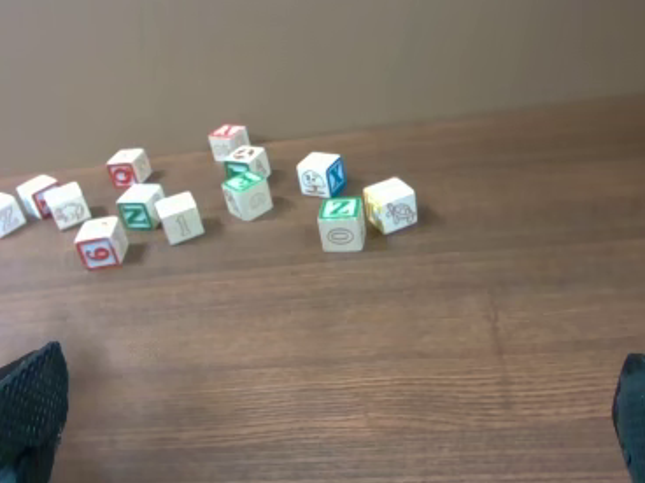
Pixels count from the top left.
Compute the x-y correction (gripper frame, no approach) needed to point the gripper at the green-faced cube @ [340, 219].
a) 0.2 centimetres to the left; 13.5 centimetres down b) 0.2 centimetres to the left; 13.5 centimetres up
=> a
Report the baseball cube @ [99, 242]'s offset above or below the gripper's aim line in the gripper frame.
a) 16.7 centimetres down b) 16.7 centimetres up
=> a
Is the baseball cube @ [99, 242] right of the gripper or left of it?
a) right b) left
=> b
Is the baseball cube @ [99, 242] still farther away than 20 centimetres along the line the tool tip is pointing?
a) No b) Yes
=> b
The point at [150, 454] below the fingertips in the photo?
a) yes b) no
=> a
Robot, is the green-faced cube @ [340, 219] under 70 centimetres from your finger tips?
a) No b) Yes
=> b
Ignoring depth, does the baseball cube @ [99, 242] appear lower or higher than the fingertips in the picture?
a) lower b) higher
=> b
